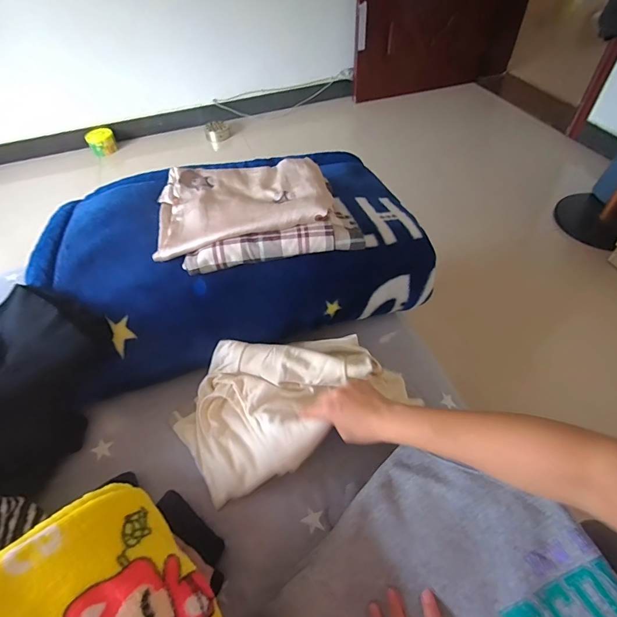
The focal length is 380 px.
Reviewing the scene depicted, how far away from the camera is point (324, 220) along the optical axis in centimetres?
58.8

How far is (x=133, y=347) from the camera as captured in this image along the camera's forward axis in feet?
1.861

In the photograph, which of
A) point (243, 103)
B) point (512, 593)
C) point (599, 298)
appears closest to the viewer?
point (512, 593)

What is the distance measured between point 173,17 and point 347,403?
8.510 feet

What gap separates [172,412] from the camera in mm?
599

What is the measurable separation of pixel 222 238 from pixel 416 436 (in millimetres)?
389

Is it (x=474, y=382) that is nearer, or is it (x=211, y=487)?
(x=211, y=487)

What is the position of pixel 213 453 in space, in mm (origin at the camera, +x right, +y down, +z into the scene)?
(-136, 208, 543)

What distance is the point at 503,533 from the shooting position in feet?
1.327

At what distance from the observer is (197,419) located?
0.586 metres

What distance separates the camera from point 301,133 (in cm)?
236.5

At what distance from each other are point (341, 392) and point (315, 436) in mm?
68

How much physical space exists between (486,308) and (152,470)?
185.0cm

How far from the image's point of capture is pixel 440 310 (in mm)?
2187

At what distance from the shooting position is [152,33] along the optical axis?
7.076ft

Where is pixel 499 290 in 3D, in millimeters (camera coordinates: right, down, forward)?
(951, -91, 1887)

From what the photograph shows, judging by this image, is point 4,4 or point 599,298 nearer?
point 599,298

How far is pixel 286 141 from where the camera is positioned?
2332 millimetres

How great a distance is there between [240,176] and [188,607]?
25.50 inches

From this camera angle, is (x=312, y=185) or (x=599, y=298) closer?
(x=312, y=185)

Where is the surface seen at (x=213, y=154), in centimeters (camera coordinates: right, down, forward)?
(-57.2, -92.5, 227.2)

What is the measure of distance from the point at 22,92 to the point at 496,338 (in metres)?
2.821

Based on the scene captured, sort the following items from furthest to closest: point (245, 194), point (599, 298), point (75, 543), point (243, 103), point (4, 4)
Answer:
point (243, 103) → point (4, 4) → point (599, 298) → point (245, 194) → point (75, 543)
